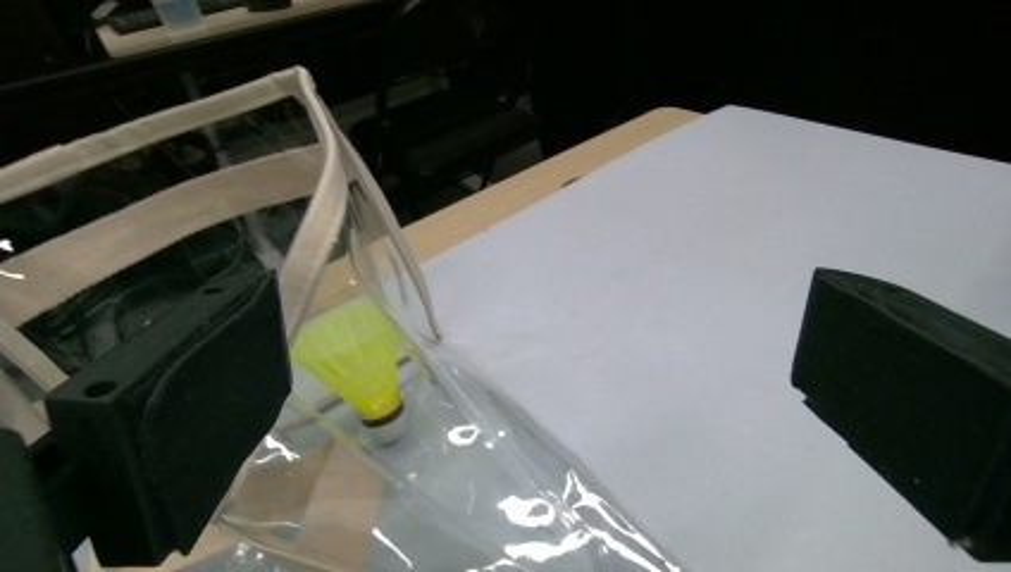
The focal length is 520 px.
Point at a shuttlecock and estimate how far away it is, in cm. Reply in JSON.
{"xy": [356, 363], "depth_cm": 29.1}
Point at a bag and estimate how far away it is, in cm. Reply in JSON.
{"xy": [478, 475], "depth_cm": 28.3}
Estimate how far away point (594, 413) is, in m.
0.31
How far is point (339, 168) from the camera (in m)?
0.17
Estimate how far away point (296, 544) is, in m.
0.26
